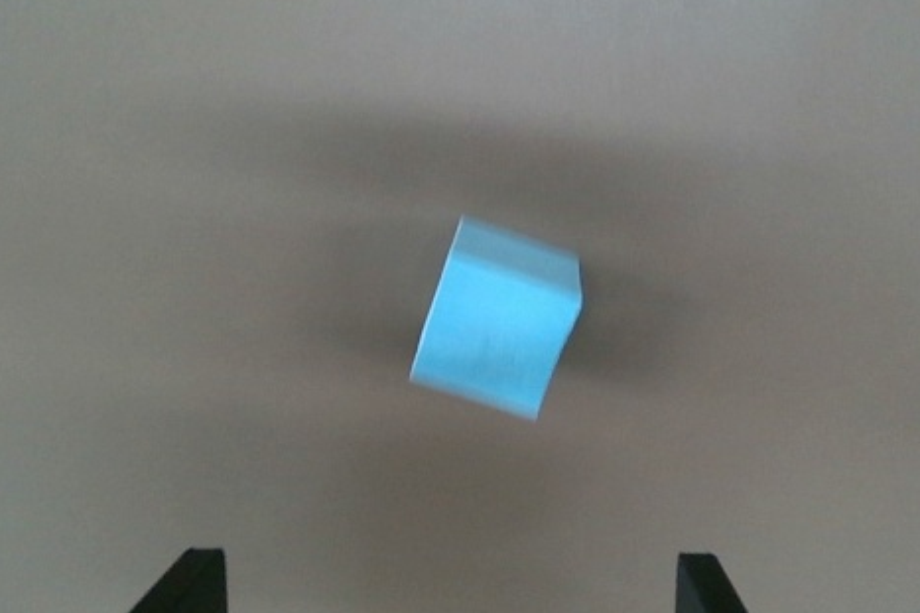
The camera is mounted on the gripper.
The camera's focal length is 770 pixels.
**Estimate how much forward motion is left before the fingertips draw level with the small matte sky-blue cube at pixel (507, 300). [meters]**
0.171 meters.

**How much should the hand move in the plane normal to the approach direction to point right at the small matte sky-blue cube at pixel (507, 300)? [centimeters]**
1.2 centimeters right, 3.8 centimeters up.

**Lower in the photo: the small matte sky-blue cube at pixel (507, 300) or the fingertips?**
The fingertips.

